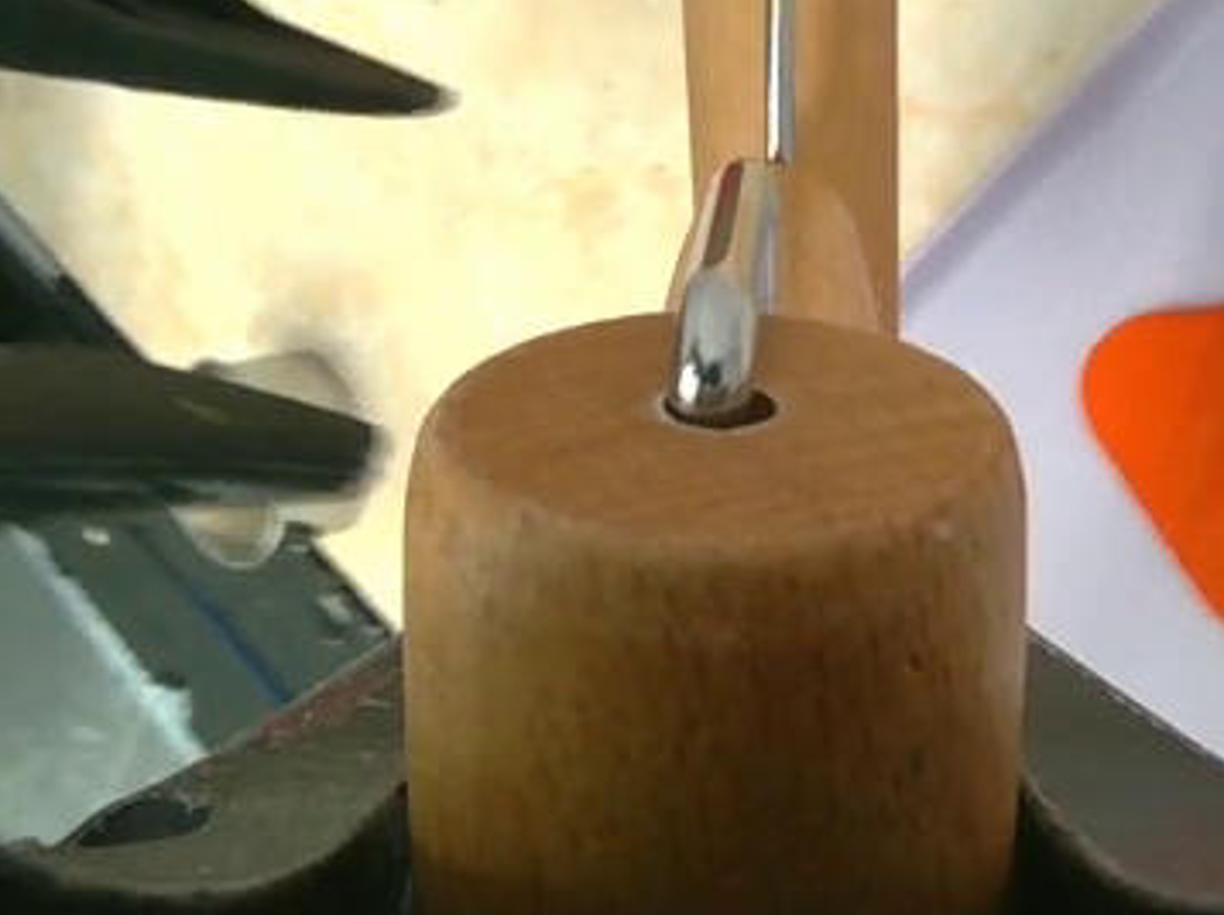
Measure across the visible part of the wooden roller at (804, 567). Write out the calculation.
Physical span ≈ 3.1 cm
Edge pixels: (406, 567), (1020, 567)
Span in the image = 1020 − 406 = 614 px
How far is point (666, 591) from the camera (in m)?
0.07
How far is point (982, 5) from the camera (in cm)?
34.2
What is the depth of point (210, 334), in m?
0.55
